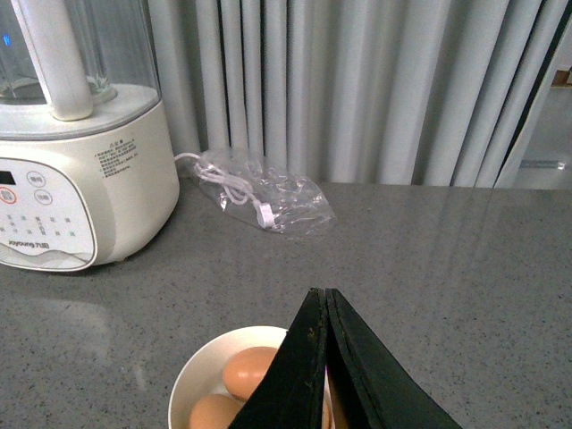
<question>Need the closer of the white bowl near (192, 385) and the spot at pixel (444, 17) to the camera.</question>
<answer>the white bowl near (192, 385)</answer>
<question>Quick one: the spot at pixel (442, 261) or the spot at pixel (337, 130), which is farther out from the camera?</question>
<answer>the spot at pixel (337, 130)</answer>
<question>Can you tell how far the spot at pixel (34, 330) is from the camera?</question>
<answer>about 34.4 cm</answer>
